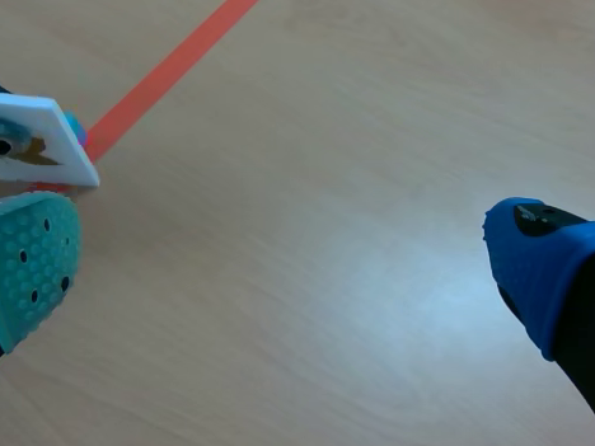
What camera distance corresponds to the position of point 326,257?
0.314 metres

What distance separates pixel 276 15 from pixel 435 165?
179mm

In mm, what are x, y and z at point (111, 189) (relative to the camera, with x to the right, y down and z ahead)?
(-118, -21, 322)

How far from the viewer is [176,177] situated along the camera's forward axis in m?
0.330

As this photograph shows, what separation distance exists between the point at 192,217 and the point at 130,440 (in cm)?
12.9

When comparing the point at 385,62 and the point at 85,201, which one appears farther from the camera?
the point at 385,62

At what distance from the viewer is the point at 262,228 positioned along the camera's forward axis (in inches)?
12.57

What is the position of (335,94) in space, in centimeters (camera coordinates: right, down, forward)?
(2.8, -9.6, 36.9)

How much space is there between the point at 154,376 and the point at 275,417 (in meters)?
0.069

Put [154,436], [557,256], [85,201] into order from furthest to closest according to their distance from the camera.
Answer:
1. [85,201]
2. [154,436]
3. [557,256]

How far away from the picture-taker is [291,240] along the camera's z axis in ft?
1.039

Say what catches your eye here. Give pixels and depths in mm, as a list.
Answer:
- light brown wooden bench (424, 283): 311 mm

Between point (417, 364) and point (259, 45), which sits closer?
point (417, 364)

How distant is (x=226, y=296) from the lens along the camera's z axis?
0.981 feet

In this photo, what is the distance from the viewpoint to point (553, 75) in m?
0.395

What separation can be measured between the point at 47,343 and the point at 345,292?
169mm

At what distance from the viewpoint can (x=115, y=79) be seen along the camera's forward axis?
1.176ft

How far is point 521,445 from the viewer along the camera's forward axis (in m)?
0.274
